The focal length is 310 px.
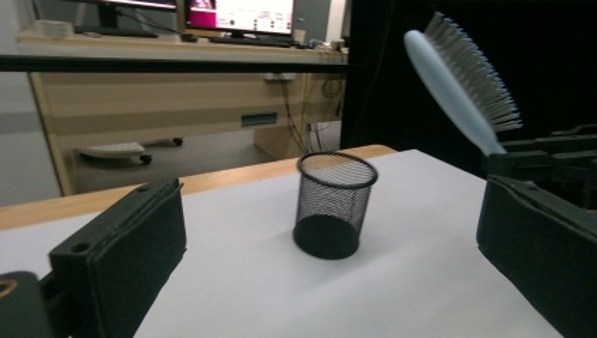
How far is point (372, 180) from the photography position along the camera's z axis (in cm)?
31.9

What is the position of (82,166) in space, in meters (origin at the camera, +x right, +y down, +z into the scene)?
(-1.244, -0.013, 1.742)

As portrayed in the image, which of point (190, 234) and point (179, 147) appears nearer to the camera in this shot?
point (190, 234)

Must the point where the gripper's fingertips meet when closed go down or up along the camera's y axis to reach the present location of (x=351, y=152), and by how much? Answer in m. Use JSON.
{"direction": "up", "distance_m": 0.045}

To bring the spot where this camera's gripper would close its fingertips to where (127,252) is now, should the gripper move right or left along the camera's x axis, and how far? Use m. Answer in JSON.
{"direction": "left", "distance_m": 0.046}

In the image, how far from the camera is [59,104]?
1.150m

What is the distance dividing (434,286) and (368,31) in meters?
1.376

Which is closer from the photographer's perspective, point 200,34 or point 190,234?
point 190,234

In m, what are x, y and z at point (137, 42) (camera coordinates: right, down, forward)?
(-0.642, -0.501, 1.205)

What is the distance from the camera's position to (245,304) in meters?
0.279

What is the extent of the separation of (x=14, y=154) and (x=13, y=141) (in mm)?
48

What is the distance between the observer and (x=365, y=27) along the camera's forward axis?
143.1cm

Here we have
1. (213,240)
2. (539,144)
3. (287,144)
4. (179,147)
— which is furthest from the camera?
(179,147)

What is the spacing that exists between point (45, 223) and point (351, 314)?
0.360 meters

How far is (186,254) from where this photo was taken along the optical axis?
1.089 ft

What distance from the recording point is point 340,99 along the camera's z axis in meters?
1.883

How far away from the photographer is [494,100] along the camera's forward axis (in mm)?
237

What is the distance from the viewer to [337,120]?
1.947 m

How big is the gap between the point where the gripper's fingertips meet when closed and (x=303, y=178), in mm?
211

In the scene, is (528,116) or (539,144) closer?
(539,144)

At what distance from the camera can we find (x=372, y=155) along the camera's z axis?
698mm

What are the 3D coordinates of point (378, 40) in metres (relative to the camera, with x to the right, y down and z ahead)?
(0.373, -0.609, 1.437)

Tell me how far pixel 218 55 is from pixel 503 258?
4.689 ft

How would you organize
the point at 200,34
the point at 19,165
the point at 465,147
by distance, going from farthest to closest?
the point at 200,34
the point at 465,147
the point at 19,165

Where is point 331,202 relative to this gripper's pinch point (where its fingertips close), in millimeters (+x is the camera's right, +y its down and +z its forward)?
(24, 26, 200)

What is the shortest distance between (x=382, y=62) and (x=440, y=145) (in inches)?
19.21
